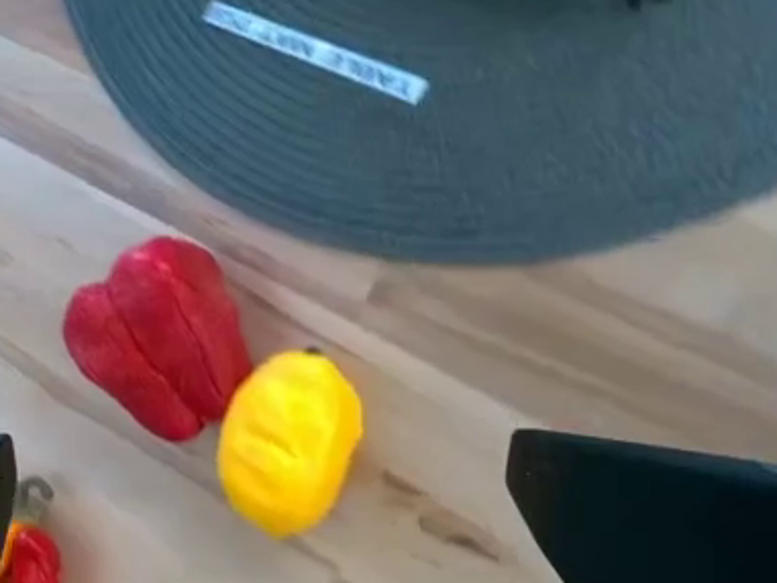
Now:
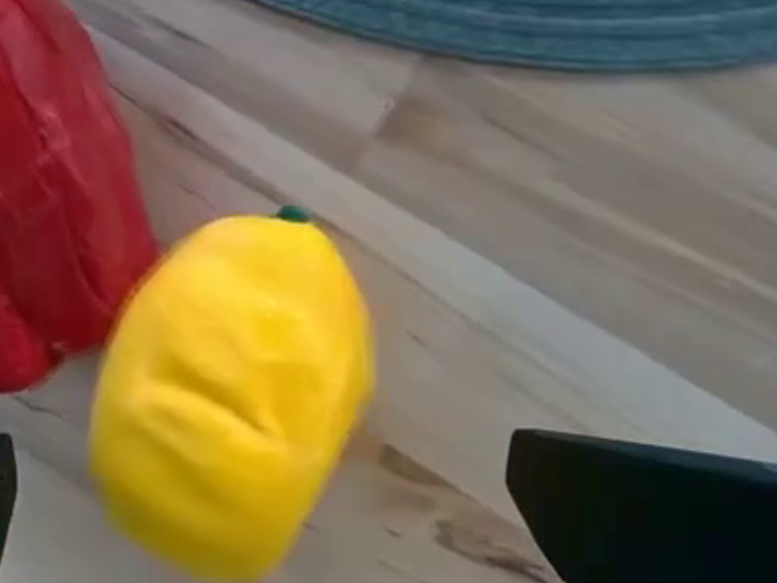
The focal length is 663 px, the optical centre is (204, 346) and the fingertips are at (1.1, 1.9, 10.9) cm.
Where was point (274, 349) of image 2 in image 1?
[298, 417]
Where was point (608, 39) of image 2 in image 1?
[480, 249]
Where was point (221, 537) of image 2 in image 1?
[274, 506]
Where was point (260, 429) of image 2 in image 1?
[292, 454]
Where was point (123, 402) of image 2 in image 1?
[231, 445]
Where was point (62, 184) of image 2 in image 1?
[201, 347]
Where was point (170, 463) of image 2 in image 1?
[252, 472]
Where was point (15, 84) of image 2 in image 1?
[180, 310]
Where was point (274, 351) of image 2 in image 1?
[298, 418]
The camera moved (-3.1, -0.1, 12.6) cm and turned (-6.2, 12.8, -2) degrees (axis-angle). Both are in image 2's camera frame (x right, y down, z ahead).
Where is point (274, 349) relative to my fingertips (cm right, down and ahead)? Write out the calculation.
In image 1: (298, 417)
Lens distortion: small
Corrected for the turn = (298, 417) rotated by (6.2, -12.8, 2) degrees = (148, 345)
Parallax in x = 148 - 274 = -126 px
Pixels from centre = 148 - 204 = -56 px
Depth = (focal length · move right - pixels from centre · move ahead) / parallax = (663 · (-3.1) - (-56) · 12.6) / (-126) = (-2055.3 - (-705.6)) / (-126) = -1349.7 / (-126) = 10.7 cm
Right of the camera = (x - centre x) · depth / focal length = (274 - 204) · 10.7 / 663 = 1.1 cm
Down from the camera = (y - centre y) · depth / focal length = (349 - 346) · 10.7 / 663 = 0.0 cm
From the fingertips = (right, down, depth) - fingertips = (1.1, 0.0, 10.7) - (1.1, 1.9, 10.9) = (0.0, -1.9, -0.2) cm
Would the fingertips close on that exact spot? maybe
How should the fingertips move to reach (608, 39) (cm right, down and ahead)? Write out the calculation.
In image 1: (480, 249)
Lens distortion: small
Corrected for the turn = (480, 249) rotated by (6.2, -12.8, 2) degrees = (326, 190)
Parallax in x = 326 - 608 = -282 px
Pixels from centre = 326 - 204 = 122 px
Depth = (focal length · move right - pixels from centre · move ahead) / parallax = (663 · (-3.1) - 122 · 12.6) / (-282) = (-2055.3 - 1537.2) / (-282) = -3592.5 / (-282) = 12.7 cm
Right of the camera = (x - centre x) · depth / focal length = (608 - 204) · 12.7 / 663 = 7.7 cm
Down from the camera = (y - centre y) · depth / focal length = (39 - 346) · 12.7 / 663 = -5.9 cm
From the fingertips = (right, down, depth) - fingertips = (7.7, -5.9, 12.7) - (1.1, 1.9, 10.9) = (6.6, -7.8, 1.8) cm
Would the fingertips close on that exact spot? no
